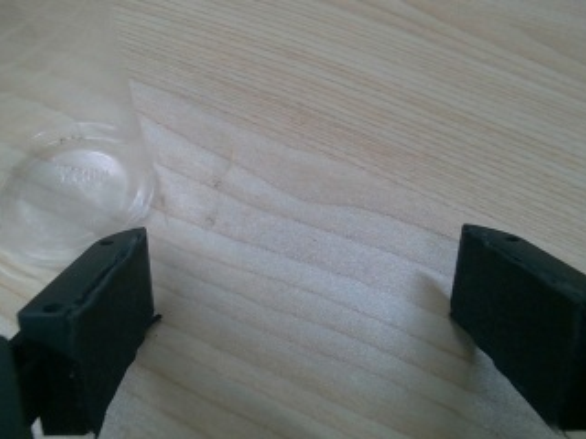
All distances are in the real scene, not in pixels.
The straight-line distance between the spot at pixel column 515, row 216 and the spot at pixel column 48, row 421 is 4.9 inches.
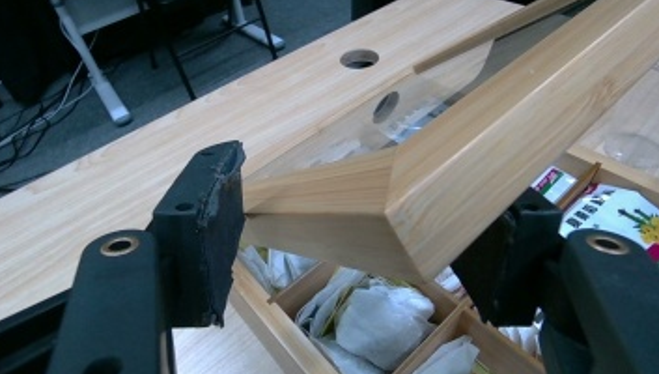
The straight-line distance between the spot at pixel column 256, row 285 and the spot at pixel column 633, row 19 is 7.5 inches.
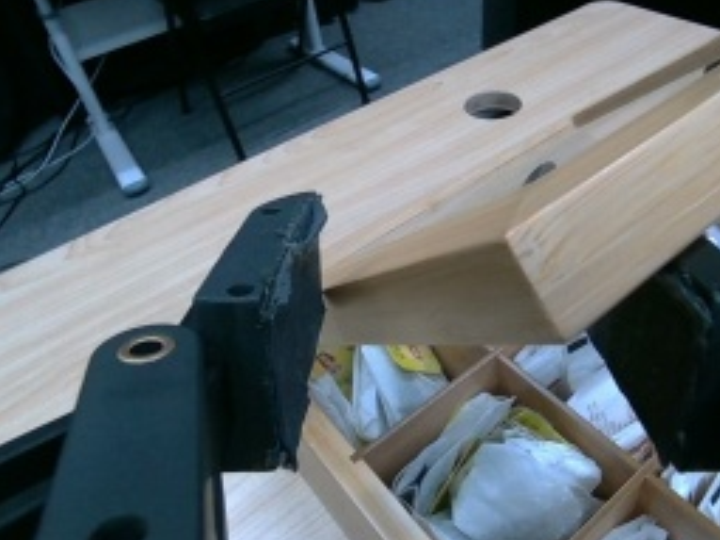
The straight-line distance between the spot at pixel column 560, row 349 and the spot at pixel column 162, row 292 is 10.7 inches.
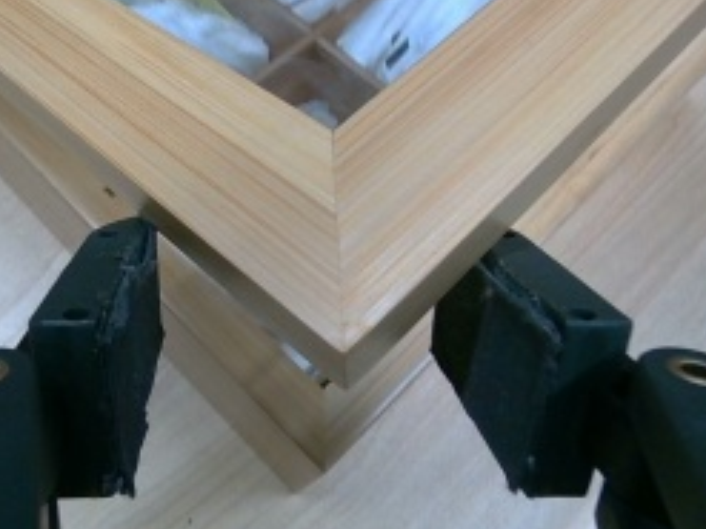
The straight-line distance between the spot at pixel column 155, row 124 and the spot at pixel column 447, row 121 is 1.9 inches.
